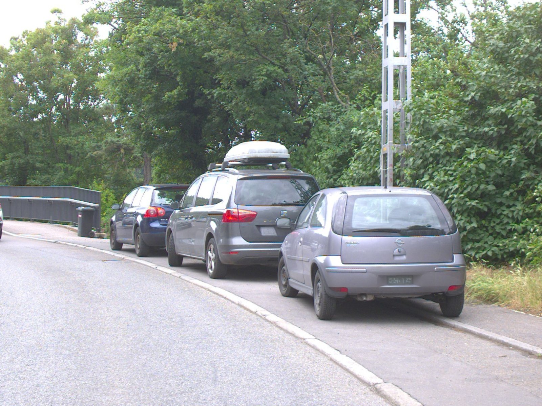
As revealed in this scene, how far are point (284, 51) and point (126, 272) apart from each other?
5.00m

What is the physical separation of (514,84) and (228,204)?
492 cm

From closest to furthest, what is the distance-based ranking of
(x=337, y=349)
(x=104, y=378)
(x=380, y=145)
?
(x=104, y=378)
(x=337, y=349)
(x=380, y=145)

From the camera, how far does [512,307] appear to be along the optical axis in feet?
44.2

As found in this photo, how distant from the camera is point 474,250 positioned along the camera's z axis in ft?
50.0

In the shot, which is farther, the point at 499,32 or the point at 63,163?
the point at 63,163

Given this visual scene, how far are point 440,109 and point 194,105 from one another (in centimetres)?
1445

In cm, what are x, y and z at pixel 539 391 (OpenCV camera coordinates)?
(192, 134, 831)

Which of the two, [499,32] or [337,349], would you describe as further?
[499,32]

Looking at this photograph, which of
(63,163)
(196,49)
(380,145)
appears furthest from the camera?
(63,163)

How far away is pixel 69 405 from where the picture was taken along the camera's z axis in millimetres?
8050

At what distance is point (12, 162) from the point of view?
5107 centimetres

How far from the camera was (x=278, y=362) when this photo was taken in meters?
10.0

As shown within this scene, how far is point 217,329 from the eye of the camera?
1218cm

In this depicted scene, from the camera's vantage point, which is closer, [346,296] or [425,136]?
[346,296]

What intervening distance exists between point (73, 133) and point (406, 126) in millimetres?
35242

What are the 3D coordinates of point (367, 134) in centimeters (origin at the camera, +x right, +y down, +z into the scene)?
(150, -105, 1793)

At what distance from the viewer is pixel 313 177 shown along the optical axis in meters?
17.9

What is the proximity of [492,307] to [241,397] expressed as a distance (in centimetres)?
602

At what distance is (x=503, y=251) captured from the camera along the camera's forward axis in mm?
14963

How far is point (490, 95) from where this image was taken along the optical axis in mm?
15780

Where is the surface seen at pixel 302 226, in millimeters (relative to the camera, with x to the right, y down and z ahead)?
(389, 289, 14391)

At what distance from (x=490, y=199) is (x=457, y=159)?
0.70 metres
